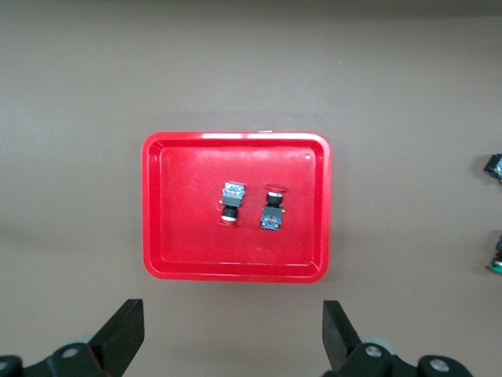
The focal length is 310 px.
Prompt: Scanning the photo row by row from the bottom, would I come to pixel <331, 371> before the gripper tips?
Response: Yes.

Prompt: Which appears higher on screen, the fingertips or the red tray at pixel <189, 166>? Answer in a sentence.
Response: In the image, the red tray at pixel <189, 166> appears higher than the fingertips.

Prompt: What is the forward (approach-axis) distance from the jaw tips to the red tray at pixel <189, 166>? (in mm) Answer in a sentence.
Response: The forward distance from the fingertips along the gripper's pointing direction to the red tray at pixel <189, 166> is 406 millimetres.

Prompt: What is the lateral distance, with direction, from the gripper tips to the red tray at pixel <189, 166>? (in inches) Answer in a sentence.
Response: To line the gripper up with the red tray at pixel <189, 166>, it needs to move 4.3 inches left.

